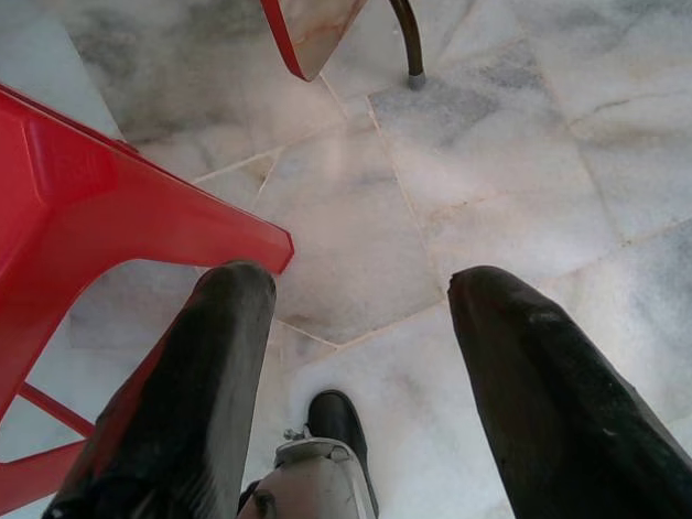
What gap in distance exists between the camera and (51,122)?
0.782ft

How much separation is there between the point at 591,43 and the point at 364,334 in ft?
1.842

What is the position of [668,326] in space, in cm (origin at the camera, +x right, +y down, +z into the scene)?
(45.7, 9.5, 62.6)

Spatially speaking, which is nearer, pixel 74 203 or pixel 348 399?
pixel 74 203

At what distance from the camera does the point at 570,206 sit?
2.123 ft

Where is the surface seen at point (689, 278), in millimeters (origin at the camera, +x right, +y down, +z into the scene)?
(493, 27, 633)

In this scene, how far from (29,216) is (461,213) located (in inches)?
21.43

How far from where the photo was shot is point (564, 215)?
0.646m

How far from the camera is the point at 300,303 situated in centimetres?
64.3

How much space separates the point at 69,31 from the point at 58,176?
65.7 cm

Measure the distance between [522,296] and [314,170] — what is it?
1.984 feet

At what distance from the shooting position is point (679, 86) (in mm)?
663

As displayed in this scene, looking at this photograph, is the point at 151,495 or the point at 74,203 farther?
the point at 74,203

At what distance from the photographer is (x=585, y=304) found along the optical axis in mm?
631

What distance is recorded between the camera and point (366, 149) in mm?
664

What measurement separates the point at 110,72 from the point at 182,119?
0.476 ft

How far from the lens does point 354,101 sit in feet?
2.207

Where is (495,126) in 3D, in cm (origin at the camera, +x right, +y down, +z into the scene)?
(22.4, -20.0, 66.2)

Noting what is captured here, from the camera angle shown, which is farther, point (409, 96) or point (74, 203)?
point (409, 96)

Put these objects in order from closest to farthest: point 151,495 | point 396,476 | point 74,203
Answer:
point 151,495 → point 74,203 → point 396,476

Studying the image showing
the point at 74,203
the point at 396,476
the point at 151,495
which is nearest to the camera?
the point at 151,495

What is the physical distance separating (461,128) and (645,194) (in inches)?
11.27

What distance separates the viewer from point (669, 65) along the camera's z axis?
666mm
